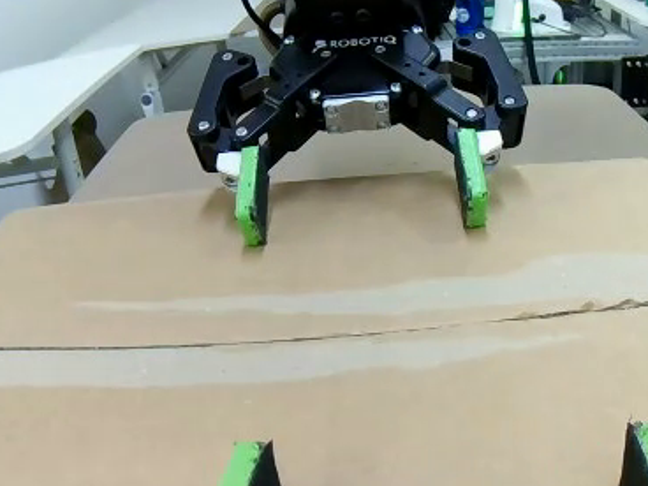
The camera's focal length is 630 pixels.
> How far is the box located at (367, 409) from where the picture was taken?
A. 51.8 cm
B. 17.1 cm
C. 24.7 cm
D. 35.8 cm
B
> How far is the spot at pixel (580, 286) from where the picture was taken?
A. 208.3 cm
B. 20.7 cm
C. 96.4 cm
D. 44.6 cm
B
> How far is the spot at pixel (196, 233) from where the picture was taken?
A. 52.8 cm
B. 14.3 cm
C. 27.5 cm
C
